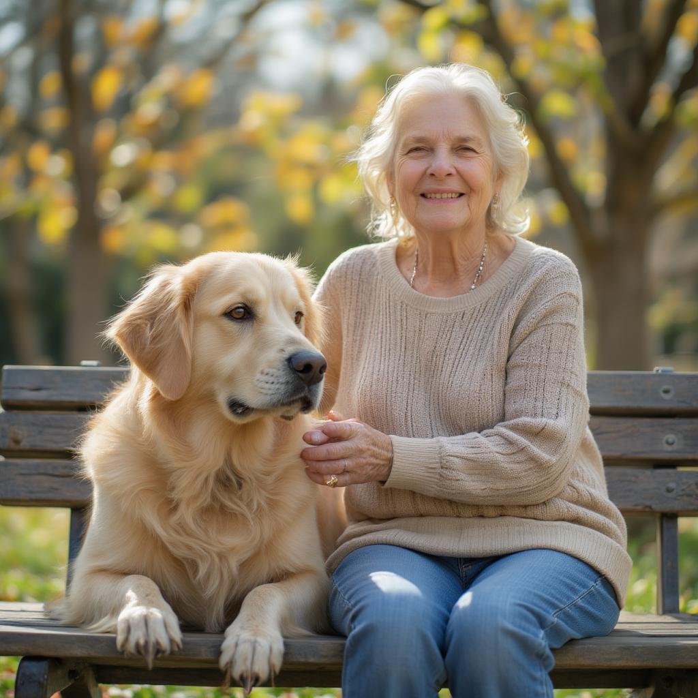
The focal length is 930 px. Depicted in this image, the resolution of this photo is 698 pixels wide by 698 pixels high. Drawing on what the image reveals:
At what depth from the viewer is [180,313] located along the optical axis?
2.60 metres

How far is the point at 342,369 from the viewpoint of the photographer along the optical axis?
298 cm

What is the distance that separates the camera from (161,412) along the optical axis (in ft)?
8.47

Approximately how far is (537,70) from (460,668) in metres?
4.31

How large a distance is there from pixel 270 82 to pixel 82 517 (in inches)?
473

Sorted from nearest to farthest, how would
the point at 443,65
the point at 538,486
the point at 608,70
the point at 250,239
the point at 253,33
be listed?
the point at 538,486 → the point at 443,65 → the point at 608,70 → the point at 253,33 → the point at 250,239

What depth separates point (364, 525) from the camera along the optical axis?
9.00ft

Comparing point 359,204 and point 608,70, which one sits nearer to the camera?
point 608,70

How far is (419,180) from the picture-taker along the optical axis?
2.85m

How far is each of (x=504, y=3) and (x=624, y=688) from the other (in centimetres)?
569

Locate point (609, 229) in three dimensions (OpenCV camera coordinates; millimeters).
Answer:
(1509, -693, 5387)

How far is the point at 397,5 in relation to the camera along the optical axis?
686 centimetres

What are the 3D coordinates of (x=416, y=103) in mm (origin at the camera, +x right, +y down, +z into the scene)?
(209, -757, 2865)

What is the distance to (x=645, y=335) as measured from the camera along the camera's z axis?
5660 millimetres

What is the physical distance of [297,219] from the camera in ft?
23.6

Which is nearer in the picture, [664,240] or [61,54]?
[61,54]

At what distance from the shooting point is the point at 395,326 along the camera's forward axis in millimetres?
2850

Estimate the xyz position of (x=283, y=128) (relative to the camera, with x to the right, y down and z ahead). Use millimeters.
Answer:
(-476, -1611, 6797)

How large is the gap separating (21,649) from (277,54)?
6.49m

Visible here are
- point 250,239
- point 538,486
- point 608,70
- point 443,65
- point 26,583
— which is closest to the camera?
point 538,486

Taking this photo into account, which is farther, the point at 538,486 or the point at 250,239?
the point at 250,239

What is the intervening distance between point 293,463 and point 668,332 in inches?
748

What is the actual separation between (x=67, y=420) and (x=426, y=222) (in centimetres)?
142
